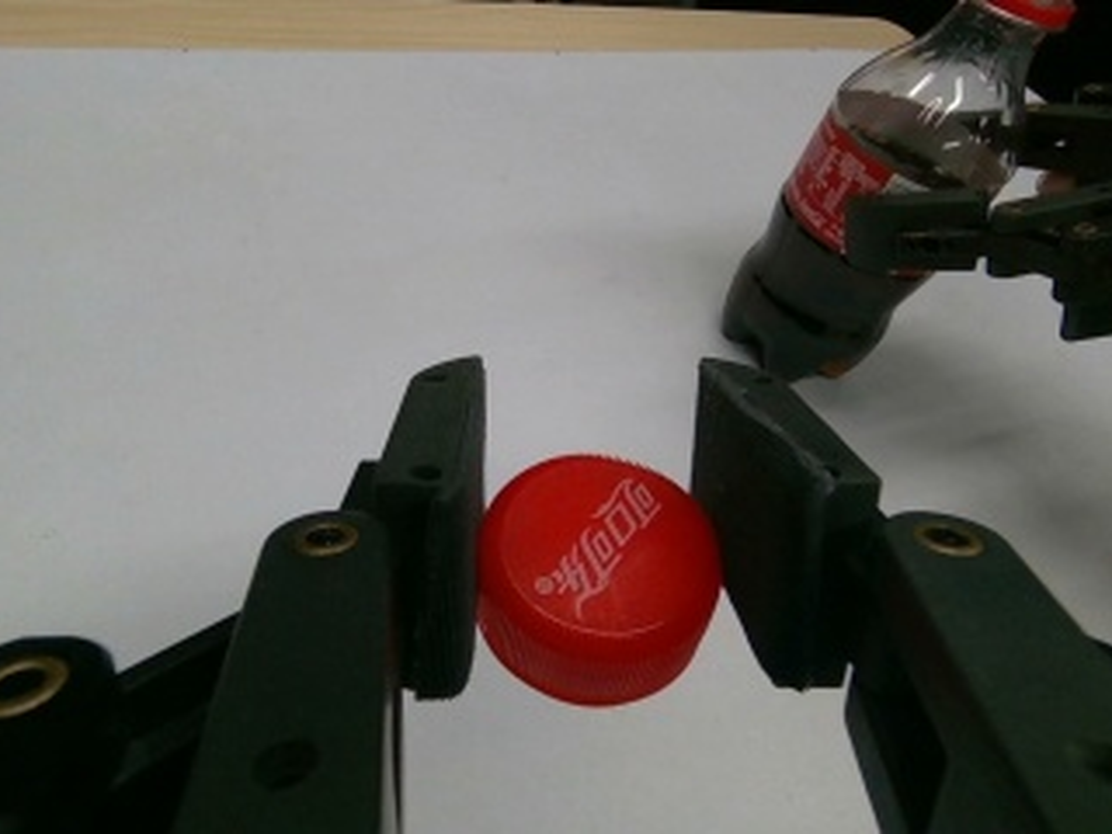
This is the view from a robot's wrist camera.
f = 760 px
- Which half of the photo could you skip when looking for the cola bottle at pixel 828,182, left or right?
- Left
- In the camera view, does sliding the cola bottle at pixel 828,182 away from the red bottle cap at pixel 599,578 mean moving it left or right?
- Right
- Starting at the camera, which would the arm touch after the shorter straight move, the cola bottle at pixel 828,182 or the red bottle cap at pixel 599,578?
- The red bottle cap
